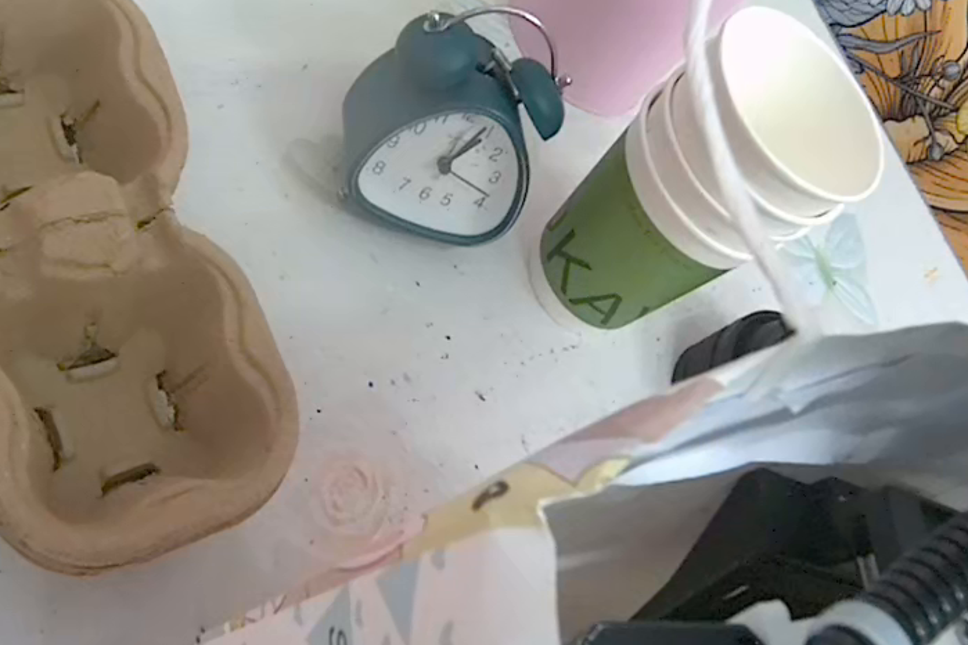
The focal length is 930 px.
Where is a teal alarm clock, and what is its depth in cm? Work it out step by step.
Position in the image: (442, 101)
Endpoints: (454, 13), (454, 242)
Size in the image = 242 − 13 = 229 px
Actual size ≈ 10.1 cm
Depth = focal length × actual size ÷ size in the image = 930 × 10.1 ÷ 229 = 41.0 cm
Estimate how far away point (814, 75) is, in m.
0.395
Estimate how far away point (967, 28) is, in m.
0.766
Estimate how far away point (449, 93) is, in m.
0.401
